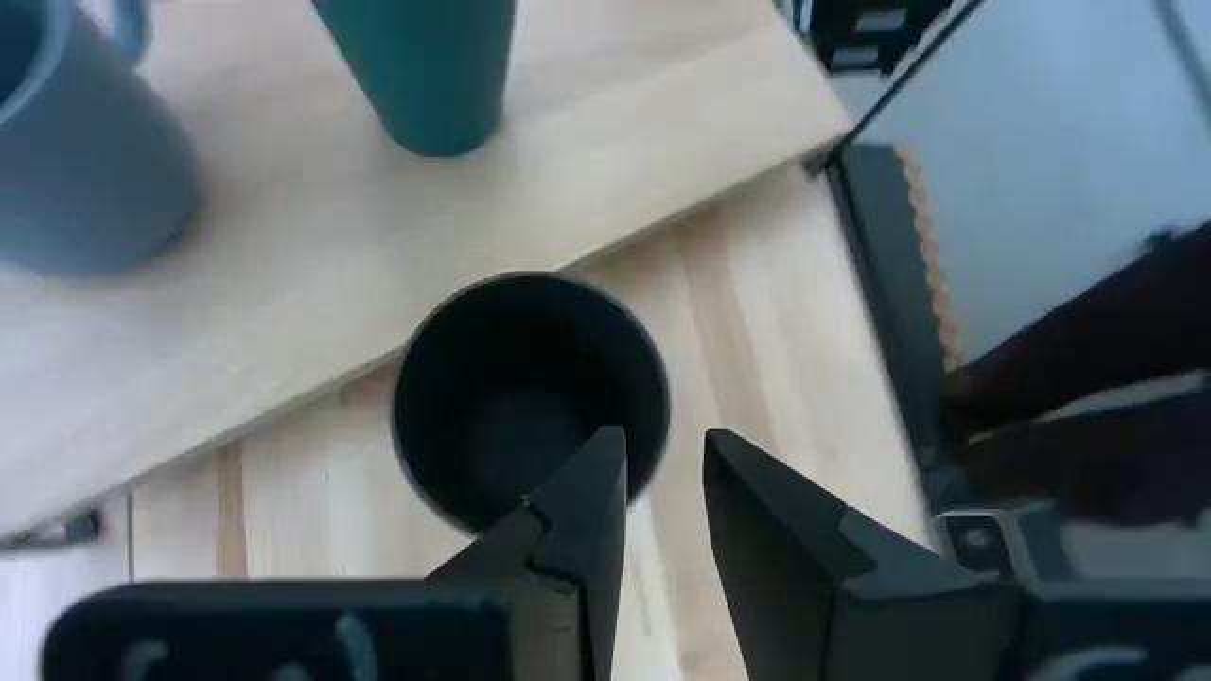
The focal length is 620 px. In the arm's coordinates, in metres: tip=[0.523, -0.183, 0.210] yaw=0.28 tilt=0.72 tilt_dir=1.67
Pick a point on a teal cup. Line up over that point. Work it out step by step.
Teal cup: pixel (426, 67)
Going straight down, the gripper lands at: (582, 520)
Gap right in the image: about -0.064 m
Gap up in the image: about 0.145 m
Image right, in the arm's axes = (cos(yaw), sin(yaw)) = (cos(0.28), sin(0.28)) = (0.961, 0.276)
Image up, in the arm's axes = (-sin(yaw), cos(yaw)) = (-0.276, 0.961)
Move = gap right * image right + gap up * image up = -0.064 * (0.961, 0.276) + 0.145 * (-0.276, 0.961) = (-0.102, 0.122) m
New position = tip + move = (0.523, -0.183) + (-0.102, 0.122) = (0.421, -0.061) m
Distance to move = sqrt((-0.102)^2 + 0.122^2) = 0.159 m
Already lined up (within 0.02 m)? 0.159 >= 0.02, so no
